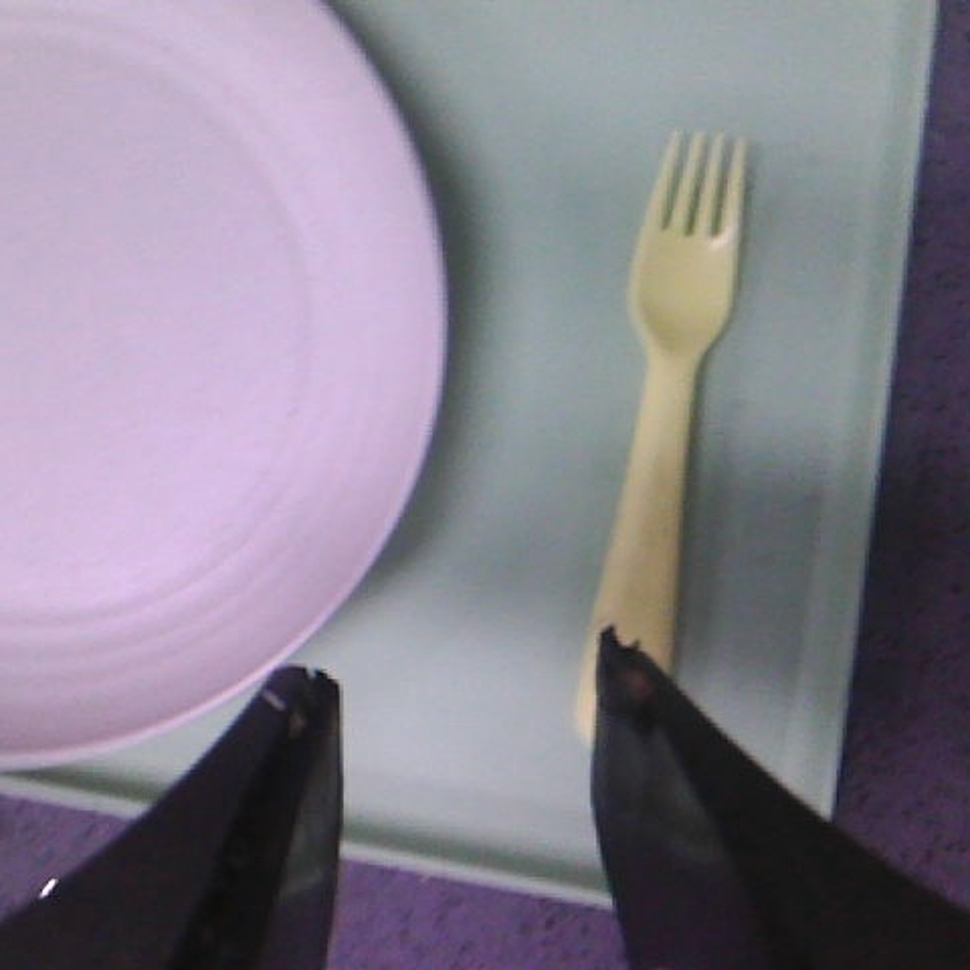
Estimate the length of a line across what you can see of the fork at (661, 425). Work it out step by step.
Physical size ≈ 13.2 cm
Edge pixels: (631, 640), (703, 134)
Size in the image = sqrt((703 - 631)^2 + (640 - 134)^2) = 511 px
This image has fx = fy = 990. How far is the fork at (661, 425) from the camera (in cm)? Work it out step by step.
Distance = focal length * physical size / size in the image = 990 * 13.2 / 511 = 25.6 cm
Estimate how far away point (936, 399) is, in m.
0.26
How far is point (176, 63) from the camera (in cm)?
26.1
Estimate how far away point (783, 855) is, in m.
0.07
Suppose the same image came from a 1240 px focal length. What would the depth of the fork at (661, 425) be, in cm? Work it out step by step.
Distance = focal length * physical size / size in the image = 1240 * 13.2 / 511 = 32.0 cm
